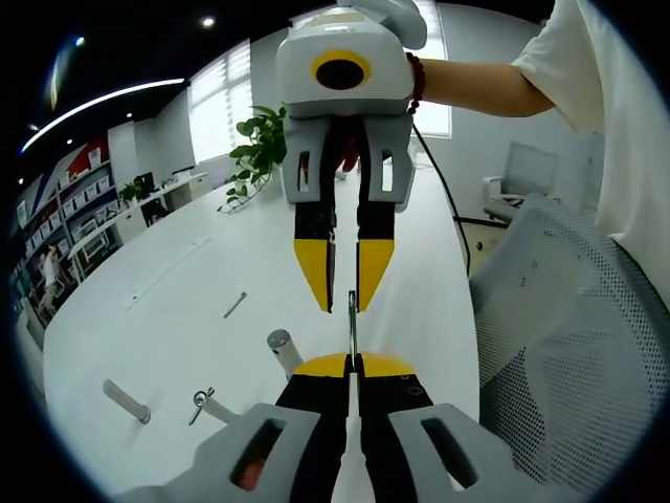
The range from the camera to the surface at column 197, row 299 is 0.29 m.
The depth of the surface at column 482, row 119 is 1.58 m.
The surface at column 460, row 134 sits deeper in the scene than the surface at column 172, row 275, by 1.40 m.
